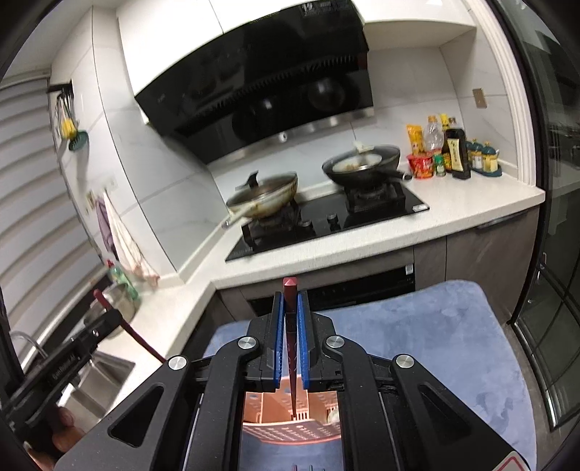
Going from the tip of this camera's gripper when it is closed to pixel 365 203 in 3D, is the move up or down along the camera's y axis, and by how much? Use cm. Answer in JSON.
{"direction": "up", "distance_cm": 18.9}

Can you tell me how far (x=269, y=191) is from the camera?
0.83m

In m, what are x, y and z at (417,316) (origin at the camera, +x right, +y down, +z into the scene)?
(0.263, 0.153, 0.398)

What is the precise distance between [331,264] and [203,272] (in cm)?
49.4

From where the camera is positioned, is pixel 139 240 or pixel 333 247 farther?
pixel 139 240

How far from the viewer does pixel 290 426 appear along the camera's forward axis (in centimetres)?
20.4

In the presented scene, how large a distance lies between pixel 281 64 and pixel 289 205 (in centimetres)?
59.6

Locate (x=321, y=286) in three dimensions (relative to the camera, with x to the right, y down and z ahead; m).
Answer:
(0.098, 0.137, 0.716)

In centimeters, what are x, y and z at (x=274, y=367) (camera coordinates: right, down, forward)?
(-0.6, 4.1, 6.6)

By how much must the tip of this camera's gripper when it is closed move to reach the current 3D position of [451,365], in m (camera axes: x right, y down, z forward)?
(0.278, 0.176, 0.146)

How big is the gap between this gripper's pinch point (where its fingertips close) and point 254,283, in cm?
63.2

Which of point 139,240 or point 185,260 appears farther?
point 185,260

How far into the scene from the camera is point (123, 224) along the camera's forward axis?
2.292 feet

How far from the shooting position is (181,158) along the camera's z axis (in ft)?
3.05

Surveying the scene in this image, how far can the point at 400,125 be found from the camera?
3.023ft

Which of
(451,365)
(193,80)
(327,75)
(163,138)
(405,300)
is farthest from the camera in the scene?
(163,138)

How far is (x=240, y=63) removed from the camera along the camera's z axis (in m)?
0.58

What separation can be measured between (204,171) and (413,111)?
1.15 metres

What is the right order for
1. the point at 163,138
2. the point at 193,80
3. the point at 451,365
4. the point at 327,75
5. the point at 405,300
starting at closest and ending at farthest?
the point at 451,365
the point at 405,300
the point at 193,80
the point at 327,75
the point at 163,138

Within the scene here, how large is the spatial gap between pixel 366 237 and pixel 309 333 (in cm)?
60.2

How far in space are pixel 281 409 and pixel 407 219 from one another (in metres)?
0.62

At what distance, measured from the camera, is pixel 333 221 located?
756 mm

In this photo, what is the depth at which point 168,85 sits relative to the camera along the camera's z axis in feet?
1.97

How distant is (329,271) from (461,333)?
430 millimetres

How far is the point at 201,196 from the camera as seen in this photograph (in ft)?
3.45

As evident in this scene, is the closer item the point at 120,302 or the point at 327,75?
the point at 120,302

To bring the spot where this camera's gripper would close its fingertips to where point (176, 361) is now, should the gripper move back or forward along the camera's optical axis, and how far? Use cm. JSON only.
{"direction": "back", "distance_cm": 7.0}
